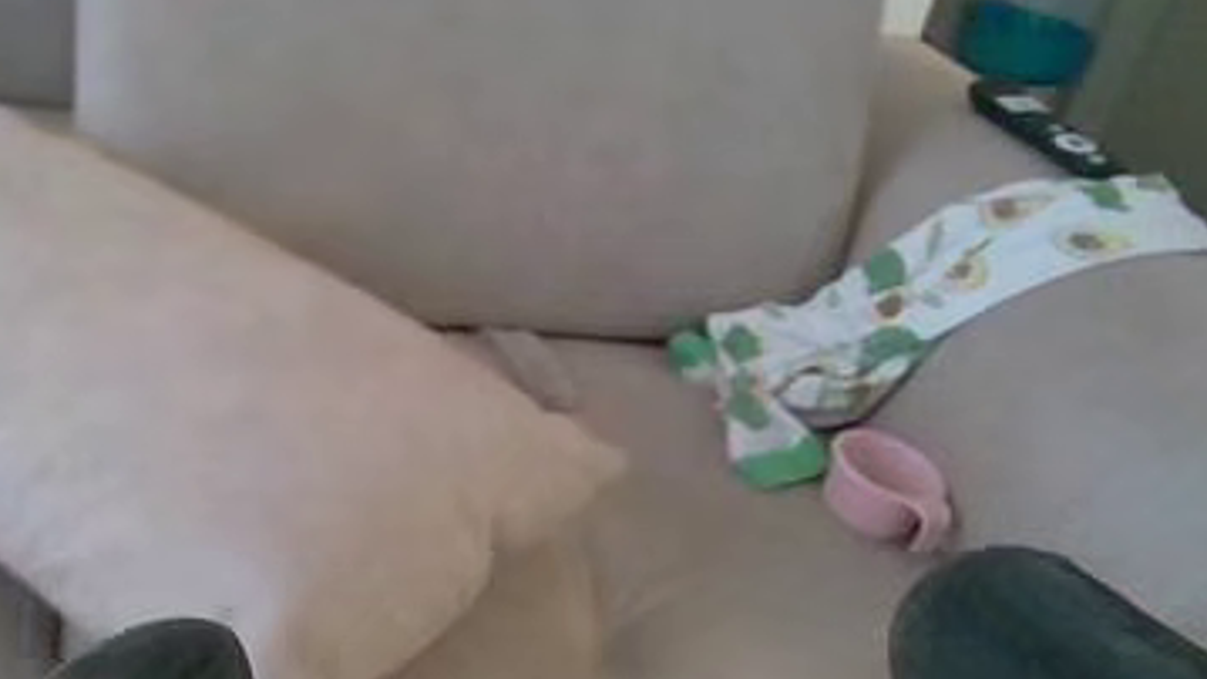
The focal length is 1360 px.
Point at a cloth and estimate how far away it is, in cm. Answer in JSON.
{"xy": [795, 371], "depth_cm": 98.9}
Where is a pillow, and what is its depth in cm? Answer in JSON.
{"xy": [152, 411], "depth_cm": 64.7}
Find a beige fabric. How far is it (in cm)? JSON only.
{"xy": [489, 8], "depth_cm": 93.2}
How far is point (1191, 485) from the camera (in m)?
0.80
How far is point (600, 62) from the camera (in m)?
0.96
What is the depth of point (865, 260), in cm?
102.5
